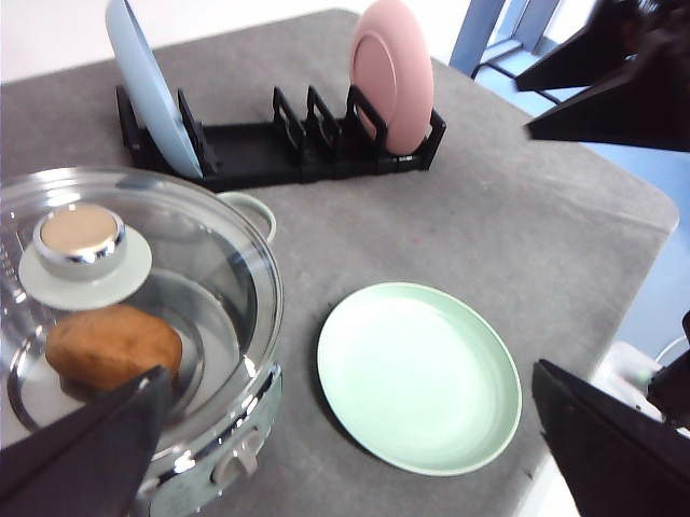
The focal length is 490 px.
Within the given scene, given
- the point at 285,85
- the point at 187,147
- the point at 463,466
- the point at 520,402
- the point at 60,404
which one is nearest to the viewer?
the point at 60,404

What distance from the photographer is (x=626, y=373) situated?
1.815 ft

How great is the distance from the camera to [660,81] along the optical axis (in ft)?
0.718

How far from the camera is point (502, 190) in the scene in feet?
2.453

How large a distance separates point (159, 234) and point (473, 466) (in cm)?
33.5

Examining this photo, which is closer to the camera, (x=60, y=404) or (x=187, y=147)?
(x=60, y=404)

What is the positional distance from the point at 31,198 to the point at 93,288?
5.23 inches

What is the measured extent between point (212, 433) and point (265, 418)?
5.7 cm

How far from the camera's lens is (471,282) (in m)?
0.601

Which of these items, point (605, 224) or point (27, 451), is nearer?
point (27, 451)

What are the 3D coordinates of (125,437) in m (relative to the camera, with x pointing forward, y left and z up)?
(0.099, 0.047, -0.036)

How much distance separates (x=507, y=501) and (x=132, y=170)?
0.420 meters

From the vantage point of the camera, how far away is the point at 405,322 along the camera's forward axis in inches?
20.91

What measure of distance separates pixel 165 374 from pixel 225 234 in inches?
11.12

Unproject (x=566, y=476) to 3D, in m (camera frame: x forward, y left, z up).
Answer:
(0.104, -0.044, -0.046)

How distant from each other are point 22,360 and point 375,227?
1.292 ft

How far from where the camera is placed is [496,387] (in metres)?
0.496

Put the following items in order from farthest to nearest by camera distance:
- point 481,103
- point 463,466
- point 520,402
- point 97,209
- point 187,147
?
point 481,103 → point 187,147 → point 520,402 → point 463,466 → point 97,209

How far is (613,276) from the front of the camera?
0.669m

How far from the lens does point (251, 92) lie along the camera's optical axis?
0.775 m

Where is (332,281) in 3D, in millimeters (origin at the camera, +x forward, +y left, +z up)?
(554, 30, -27)

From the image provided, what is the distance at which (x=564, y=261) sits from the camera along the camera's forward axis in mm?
667

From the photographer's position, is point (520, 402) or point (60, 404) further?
point (520, 402)
